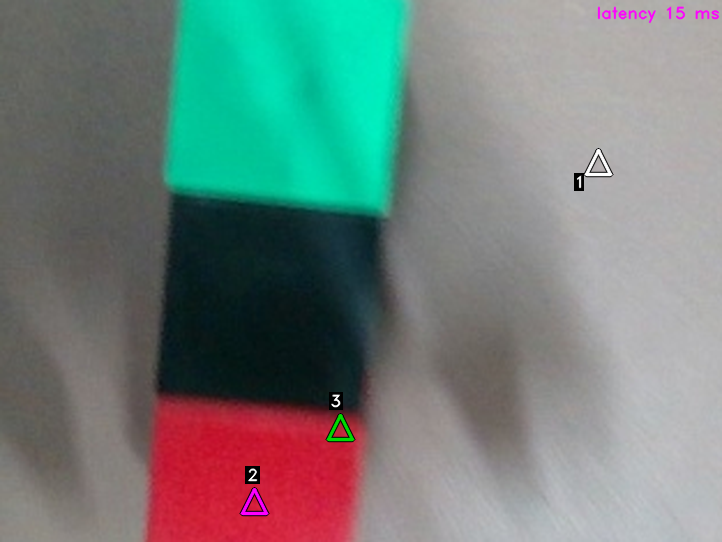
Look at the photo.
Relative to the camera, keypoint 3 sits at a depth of 14.6 centimeters.
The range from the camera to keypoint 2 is 14.6 centimeters.
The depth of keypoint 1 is 17.9 centimeters.
